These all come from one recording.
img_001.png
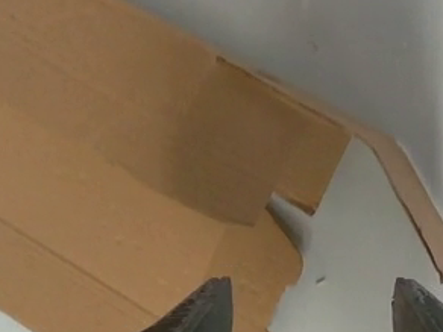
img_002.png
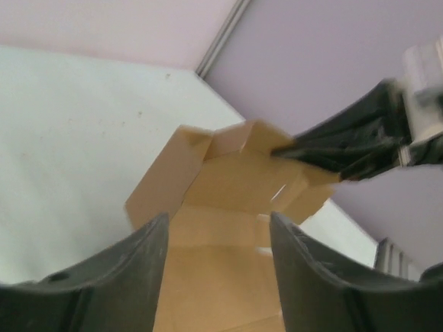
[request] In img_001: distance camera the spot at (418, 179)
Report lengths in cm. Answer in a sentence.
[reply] Relative to the camera, the spot at (418, 179) sits at a depth of 25.2 cm.
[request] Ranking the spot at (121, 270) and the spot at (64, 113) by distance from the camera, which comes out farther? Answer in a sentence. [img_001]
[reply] For the spot at (121, 270) versus the spot at (64, 113), the deeper object is the spot at (121, 270).
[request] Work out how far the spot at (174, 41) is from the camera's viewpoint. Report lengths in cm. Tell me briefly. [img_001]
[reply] The camera depth at the spot at (174, 41) is 20.2 cm.
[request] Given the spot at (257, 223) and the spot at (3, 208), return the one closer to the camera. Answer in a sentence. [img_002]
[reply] When the spot at (257, 223) and the spot at (3, 208) are compared by distance to the camera, the closer is the spot at (3, 208).
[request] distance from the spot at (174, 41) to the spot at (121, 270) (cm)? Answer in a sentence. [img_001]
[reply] Going straight from the spot at (174, 41) to the spot at (121, 270) covers 16.4 cm.
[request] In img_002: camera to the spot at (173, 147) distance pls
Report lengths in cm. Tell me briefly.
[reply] The camera depth at the spot at (173, 147) is 26.9 cm.
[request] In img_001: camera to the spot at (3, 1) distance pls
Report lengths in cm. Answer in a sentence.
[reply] From the lens, the spot at (3, 1) is about 22.5 cm away.
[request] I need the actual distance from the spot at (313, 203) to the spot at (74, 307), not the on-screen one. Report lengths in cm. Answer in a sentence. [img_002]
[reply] A straight line from the spot at (313, 203) to the spot at (74, 307) would be 40.3 cm long.
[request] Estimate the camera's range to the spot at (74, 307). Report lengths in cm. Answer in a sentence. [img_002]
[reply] From the lens, the spot at (74, 307) is about 6.0 cm away.
